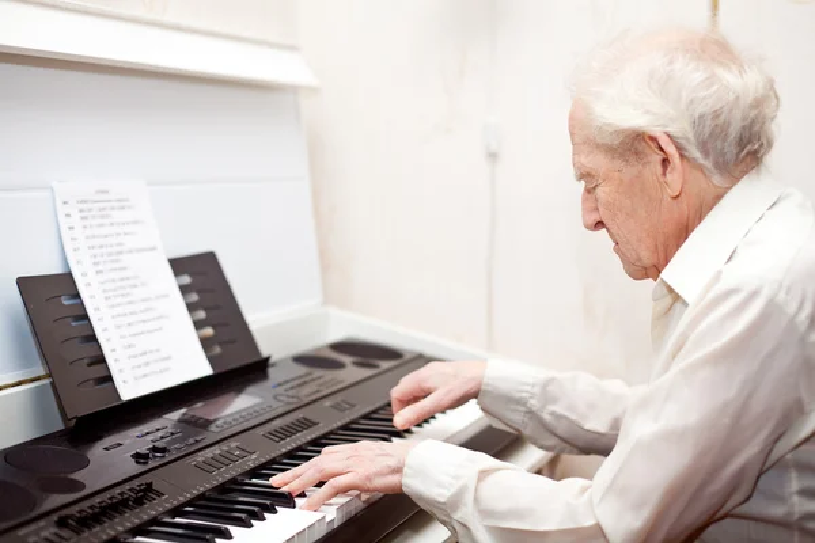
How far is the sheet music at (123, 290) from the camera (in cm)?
113.7
